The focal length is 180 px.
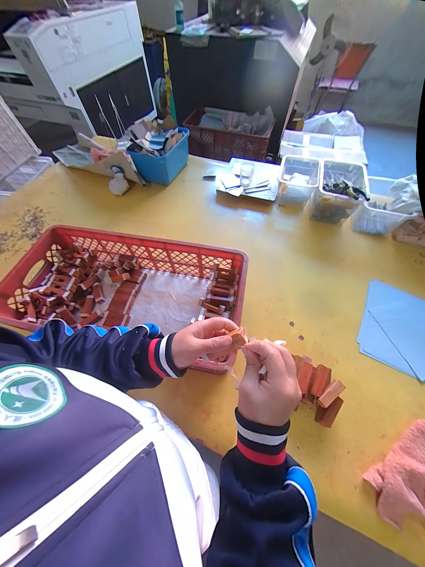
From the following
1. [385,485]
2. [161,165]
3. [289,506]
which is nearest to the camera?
[289,506]

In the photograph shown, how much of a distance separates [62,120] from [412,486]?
10.027ft

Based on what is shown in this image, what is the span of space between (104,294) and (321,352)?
75.4cm

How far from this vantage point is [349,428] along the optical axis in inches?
18.28

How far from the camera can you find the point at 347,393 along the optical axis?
50.7 cm

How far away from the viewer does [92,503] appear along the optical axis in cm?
13.9

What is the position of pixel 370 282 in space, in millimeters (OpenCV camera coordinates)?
(588, -3, 675)

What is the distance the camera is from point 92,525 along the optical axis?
130 mm

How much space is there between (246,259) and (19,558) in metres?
0.507

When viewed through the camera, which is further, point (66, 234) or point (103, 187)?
point (103, 187)

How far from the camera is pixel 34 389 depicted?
0.561 ft

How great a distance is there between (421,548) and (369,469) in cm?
13.4

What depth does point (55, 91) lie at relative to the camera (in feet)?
4.729

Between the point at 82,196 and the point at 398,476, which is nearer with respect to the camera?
the point at 398,476

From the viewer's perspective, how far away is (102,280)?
2.178 feet

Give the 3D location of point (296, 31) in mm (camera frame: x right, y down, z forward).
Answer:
(573, -1722, 1241)

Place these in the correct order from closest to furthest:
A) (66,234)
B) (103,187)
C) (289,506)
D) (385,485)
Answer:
(289,506)
(385,485)
(66,234)
(103,187)

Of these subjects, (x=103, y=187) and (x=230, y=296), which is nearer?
(x=230, y=296)

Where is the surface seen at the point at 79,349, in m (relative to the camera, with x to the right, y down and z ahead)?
(-0.199, 0.099, 0.272)

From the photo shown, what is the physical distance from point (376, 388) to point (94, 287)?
930mm

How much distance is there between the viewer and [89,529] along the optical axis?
127 millimetres

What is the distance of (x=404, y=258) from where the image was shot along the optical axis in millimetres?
732
